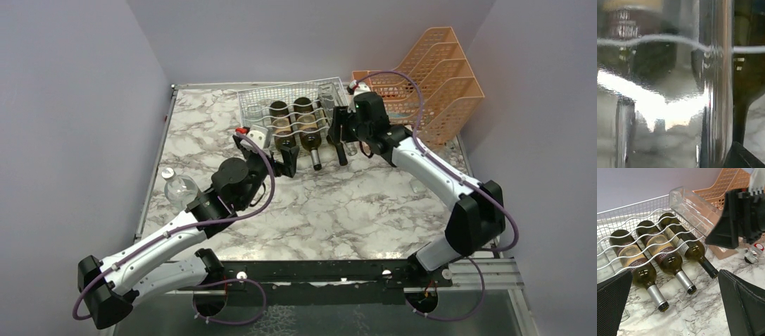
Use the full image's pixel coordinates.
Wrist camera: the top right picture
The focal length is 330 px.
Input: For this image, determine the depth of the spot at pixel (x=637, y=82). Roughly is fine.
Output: 0.13 m
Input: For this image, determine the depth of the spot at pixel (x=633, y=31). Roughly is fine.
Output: 0.13 m
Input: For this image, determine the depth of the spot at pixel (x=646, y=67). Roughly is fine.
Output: 0.13 m
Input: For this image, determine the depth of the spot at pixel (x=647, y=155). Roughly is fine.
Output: 0.12 m
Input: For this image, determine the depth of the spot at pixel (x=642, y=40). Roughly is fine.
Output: 0.13 m
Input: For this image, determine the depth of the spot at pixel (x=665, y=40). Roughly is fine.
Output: 0.13 m
